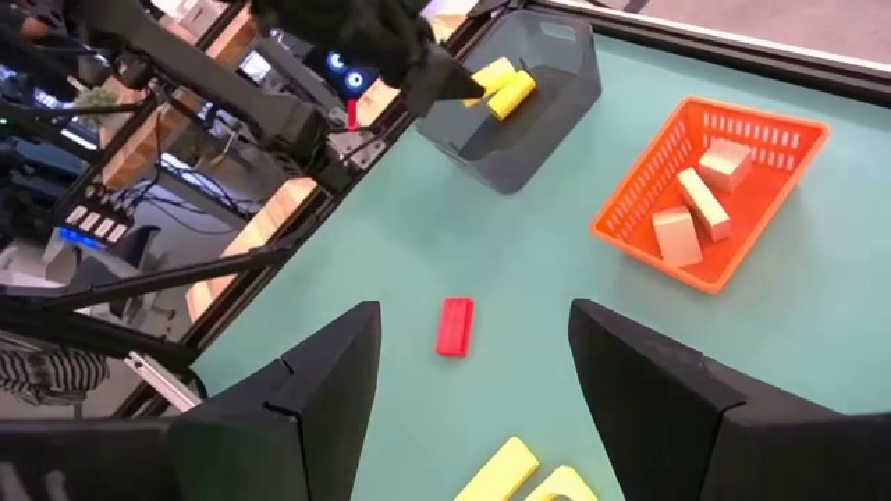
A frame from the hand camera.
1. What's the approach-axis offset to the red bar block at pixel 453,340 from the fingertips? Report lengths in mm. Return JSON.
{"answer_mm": 306}
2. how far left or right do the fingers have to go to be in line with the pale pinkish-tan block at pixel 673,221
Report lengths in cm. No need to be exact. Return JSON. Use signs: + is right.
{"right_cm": 18}
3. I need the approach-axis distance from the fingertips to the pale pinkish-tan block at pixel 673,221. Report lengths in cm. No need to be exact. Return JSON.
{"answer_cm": 27}
